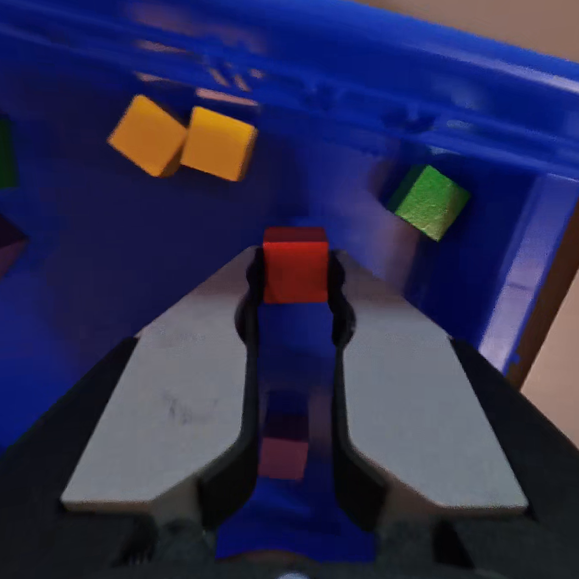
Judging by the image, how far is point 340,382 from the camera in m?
0.083

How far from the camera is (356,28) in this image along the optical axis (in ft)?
0.239

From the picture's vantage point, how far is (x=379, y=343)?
92 millimetres

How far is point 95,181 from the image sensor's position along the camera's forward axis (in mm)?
179

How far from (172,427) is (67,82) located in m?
0.151

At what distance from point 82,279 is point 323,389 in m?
0.116

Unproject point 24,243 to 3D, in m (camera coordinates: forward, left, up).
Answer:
(0.185, 0.108, 0.019)

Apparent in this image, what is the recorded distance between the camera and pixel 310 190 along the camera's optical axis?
0.177m

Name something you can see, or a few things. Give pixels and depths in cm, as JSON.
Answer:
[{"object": "red cube", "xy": [294, 266], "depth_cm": 13.3}, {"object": "blue box", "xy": [398, 63], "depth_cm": 7.9}]

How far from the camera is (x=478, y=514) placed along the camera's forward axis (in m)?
0.062

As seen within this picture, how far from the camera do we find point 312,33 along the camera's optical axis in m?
0.076

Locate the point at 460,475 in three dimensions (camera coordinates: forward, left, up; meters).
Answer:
(0.066, -0.026, -0.029)

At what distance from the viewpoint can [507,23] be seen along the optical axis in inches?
6.30
